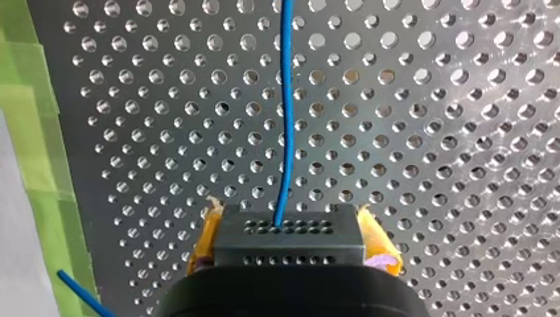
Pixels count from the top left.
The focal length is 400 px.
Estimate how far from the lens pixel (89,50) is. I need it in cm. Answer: 24.9 centimeters
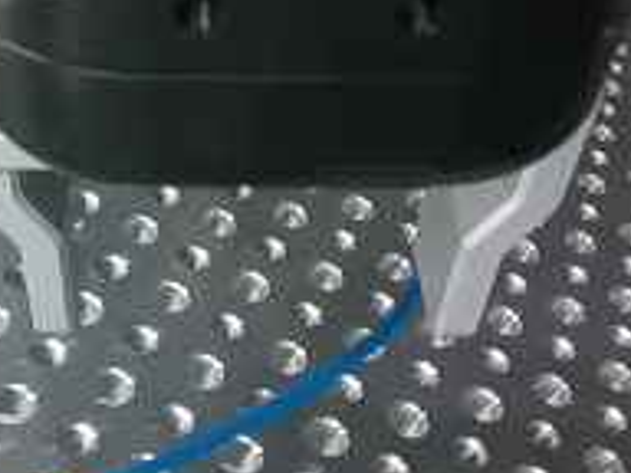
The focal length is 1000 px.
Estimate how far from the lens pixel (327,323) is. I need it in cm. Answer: 22.4 centimeters
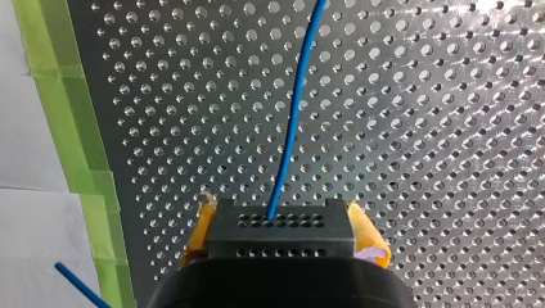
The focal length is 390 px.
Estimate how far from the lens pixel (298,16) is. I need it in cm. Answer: 31.1 centimeters
